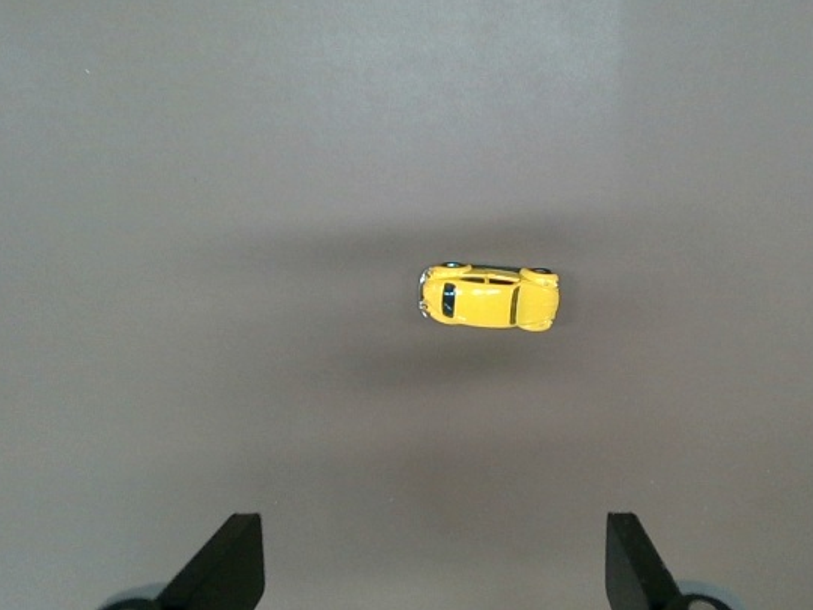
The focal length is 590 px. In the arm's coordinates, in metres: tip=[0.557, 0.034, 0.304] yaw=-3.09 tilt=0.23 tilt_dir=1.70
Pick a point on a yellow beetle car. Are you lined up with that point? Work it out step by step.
Yellow beetle car: at (459, 294)
Where the gripper would land: (451, 259)
Gap right in the image ≈ 0.006 m
Gap up in the image ≈ -0.019 m
Image right, in the arm's axes = (cos(yaw), sin(yaw)) = (cos(-3.09), sin(-3.09)) = (-0.999, -0.052)
Image up, in the arm's axes = (-sin(yaw), cos(yaw)) = (0.052, -0.999)
Move = gap right × image right + gap up × image up = 0.006 × (-0.999, -0.052) + (-0.019) × (0.052, -0.999) = (-0.007, 0.019) m
Goal = tip + move = (0.557, 0.034) + (-0.007, 0.019) = (0.550, 0.053) m
Length of the move = √((-0.007)² + 0.019²) = 0.02025 m
Lined up (within 0.02 m)? 0.02025 ≥ 0.02, so no
